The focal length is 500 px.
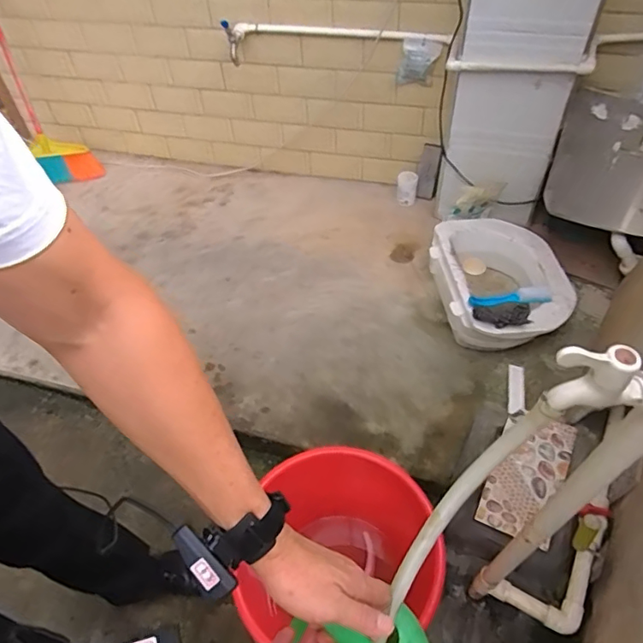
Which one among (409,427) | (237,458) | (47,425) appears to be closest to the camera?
(237,458)

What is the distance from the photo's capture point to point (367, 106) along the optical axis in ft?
5.726

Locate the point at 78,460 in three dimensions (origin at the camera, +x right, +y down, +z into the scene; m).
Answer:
(-0.678, 0.388, 1.408)

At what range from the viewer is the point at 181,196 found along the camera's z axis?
2.027m

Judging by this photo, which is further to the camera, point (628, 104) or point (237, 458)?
point (628, 104)

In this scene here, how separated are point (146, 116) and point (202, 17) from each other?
0.484 metres

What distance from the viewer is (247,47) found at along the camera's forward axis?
1685 millimetres

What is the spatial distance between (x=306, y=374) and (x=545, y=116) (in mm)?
1012

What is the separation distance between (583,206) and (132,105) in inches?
65.71

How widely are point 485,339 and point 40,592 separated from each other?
1.264 m

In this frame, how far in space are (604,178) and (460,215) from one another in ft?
1.401

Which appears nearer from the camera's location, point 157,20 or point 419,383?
point 419,383

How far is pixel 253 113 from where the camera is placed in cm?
188.4

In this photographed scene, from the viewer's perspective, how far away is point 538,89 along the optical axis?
1.399m

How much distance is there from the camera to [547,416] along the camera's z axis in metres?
0.427

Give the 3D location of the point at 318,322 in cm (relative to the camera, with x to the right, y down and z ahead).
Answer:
(-0.9, 0.4, 156.6)

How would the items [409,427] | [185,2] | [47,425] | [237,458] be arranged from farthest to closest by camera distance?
[185,2] → [47,425] → [409,427] → [237,458]

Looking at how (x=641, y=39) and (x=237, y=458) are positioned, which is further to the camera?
(x=641, y=39)

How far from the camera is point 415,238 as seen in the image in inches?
68.23

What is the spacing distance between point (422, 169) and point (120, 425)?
166.1cm

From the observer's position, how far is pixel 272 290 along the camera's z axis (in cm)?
164.9

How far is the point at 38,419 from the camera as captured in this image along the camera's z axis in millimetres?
1437

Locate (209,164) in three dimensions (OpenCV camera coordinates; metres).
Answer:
(-0.455, -0.640, 2.062)
